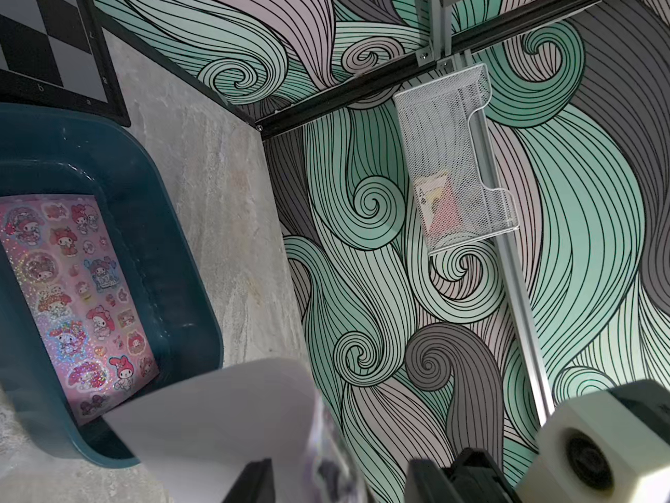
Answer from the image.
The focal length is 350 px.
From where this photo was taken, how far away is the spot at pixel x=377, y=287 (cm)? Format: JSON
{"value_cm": 73.2}
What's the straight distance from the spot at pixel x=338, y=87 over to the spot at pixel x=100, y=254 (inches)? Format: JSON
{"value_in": 22.1}
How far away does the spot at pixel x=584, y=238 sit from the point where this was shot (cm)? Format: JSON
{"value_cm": 61.9}
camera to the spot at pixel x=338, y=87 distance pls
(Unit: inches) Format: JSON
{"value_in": 29.0}
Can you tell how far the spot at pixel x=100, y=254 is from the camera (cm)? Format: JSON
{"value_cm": 33.4}
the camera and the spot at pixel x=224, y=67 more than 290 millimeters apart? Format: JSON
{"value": true}
